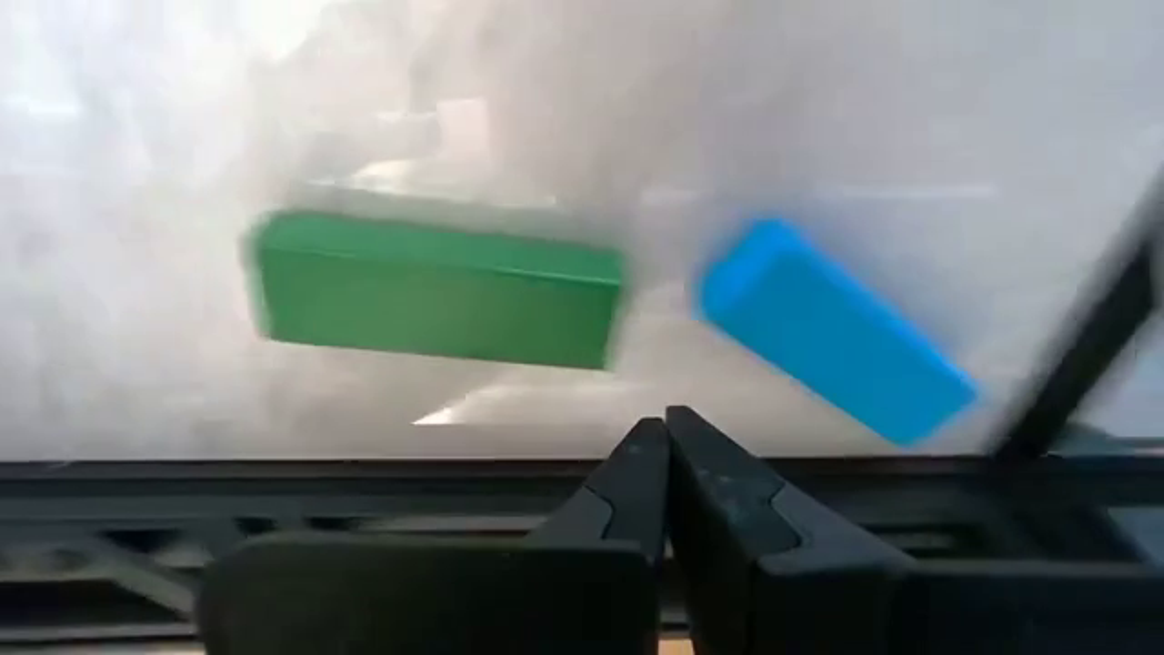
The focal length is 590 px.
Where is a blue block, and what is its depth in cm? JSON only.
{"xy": [782, 299], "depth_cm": 12.6}
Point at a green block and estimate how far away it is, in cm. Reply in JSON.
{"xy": [377, 284], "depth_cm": 11.4}
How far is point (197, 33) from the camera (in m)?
0.099
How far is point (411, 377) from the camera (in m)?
0.149
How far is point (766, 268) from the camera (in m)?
0.121
